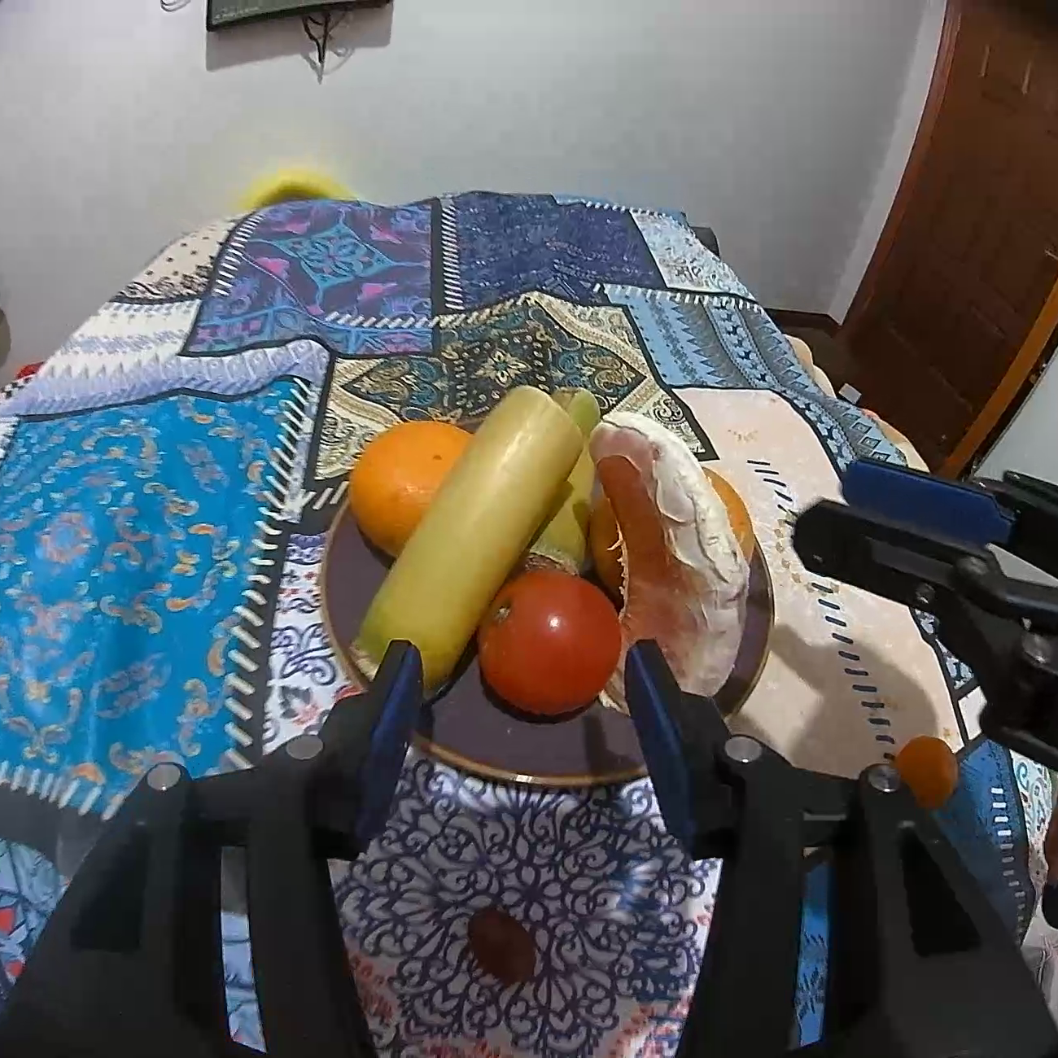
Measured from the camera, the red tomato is 153 mm away.
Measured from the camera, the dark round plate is 161 mm away.
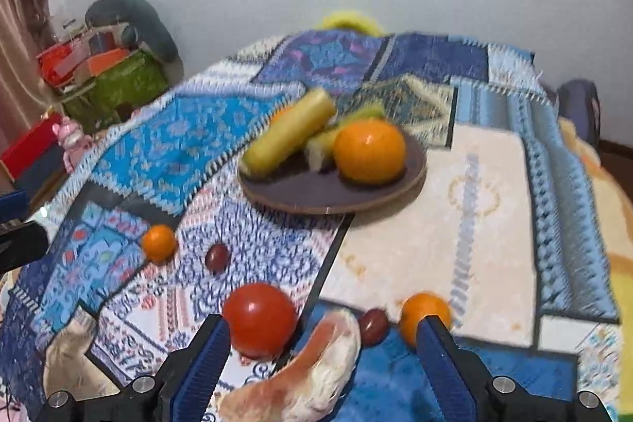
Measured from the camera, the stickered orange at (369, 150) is 269 mm away.
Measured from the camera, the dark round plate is 310 mm away.
